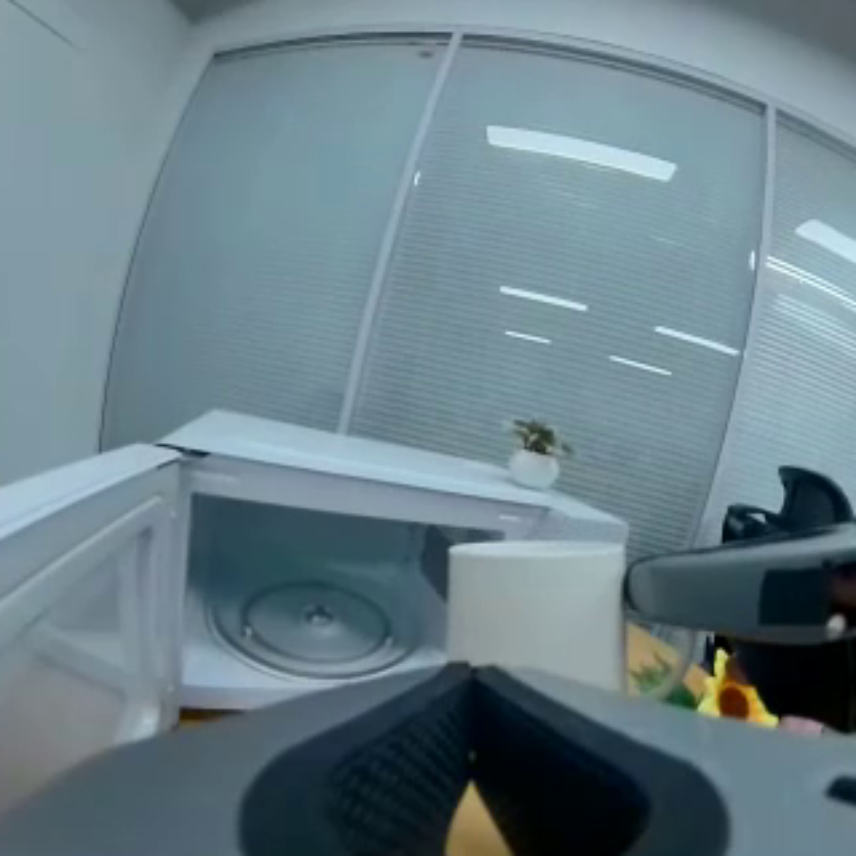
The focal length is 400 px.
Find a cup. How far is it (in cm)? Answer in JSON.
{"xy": [533, 605], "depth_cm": 14.7}
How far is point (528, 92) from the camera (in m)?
1.03
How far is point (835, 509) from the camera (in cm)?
65.1
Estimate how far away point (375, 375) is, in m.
1.14
